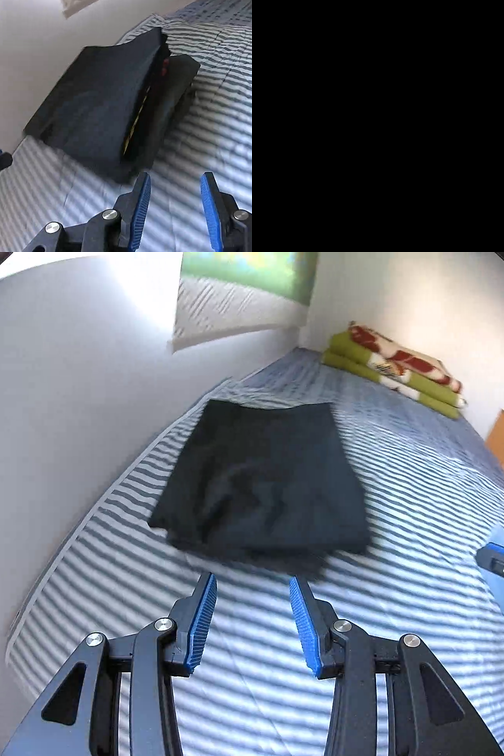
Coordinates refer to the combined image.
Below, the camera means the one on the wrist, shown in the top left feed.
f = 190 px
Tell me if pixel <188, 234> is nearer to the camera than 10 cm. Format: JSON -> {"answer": false}
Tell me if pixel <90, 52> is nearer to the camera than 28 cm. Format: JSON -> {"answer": false}
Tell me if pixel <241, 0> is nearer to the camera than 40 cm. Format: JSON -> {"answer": false}
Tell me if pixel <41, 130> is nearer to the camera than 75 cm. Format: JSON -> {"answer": true}
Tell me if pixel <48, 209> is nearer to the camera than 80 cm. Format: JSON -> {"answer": true}
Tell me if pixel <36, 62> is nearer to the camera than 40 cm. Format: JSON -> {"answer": false}
